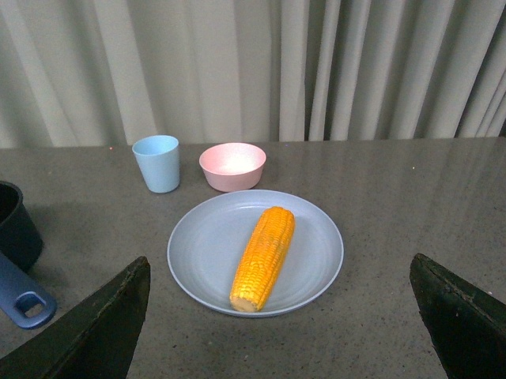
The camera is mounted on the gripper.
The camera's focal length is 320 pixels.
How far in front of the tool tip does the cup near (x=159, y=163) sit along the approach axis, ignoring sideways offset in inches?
15.2 inches

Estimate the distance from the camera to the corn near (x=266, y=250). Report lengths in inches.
14.2 inches

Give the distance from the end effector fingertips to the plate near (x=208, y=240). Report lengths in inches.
13.6 inches

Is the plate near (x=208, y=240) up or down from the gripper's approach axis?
down

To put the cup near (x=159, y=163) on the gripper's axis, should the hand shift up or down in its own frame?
down

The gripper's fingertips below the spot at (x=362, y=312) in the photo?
no

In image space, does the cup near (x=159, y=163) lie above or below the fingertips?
above

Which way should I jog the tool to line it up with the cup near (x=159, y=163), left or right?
left

